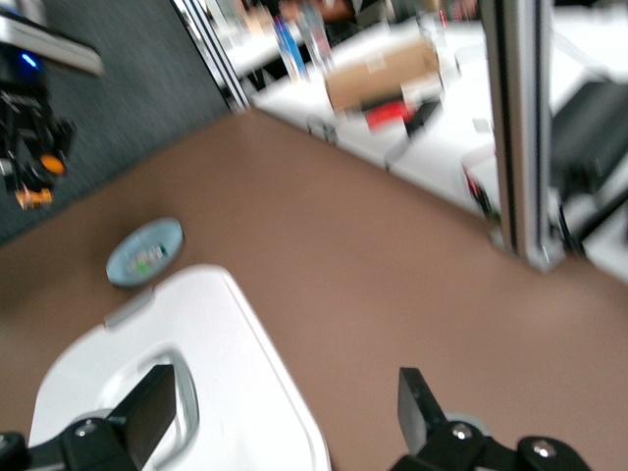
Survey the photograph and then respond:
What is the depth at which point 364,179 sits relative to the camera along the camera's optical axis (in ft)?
2.481

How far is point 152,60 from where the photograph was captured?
1271 millimetres

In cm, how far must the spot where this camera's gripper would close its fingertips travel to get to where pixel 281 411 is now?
13.8

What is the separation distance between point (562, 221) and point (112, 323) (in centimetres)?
57.8

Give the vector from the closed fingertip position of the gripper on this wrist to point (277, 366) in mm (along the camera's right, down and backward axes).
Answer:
(-22, 47, -148)

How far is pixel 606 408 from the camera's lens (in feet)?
1.107

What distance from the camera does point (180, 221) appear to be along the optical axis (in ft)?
2.989

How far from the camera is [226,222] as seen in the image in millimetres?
829

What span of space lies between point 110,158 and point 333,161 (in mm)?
907

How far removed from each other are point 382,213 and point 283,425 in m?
0.443

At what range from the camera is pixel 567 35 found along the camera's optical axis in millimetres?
879

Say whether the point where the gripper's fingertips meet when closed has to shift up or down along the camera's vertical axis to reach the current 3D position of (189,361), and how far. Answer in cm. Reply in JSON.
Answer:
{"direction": "down", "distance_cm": 5.5}

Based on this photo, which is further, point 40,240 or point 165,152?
point 165,152

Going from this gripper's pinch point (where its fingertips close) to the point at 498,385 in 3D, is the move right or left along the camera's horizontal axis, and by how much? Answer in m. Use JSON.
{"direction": "right", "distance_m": 0.197}

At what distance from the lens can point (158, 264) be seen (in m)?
0.778

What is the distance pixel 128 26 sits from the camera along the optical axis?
1.206m

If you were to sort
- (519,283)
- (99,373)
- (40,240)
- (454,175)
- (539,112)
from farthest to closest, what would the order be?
1. (40,240)
2. (454,175)
3. (519,283)
4. (99,373)
5. (539,112)

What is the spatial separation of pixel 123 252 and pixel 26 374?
289mm

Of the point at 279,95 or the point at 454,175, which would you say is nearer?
the point at 454,175

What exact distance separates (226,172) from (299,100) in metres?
0.380

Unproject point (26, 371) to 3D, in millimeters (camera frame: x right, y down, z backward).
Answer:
(-536, 248, -696)

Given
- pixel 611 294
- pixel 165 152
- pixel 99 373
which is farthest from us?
pixel 165 152

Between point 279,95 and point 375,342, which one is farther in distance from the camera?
point 279,95

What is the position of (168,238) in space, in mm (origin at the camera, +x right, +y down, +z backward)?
(-328, 4, -838)

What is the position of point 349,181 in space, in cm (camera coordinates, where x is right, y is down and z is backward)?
(6.7, -11.4, -76.9)

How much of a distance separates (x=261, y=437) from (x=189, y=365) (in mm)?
110

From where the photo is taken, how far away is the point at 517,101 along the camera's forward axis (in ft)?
1.145
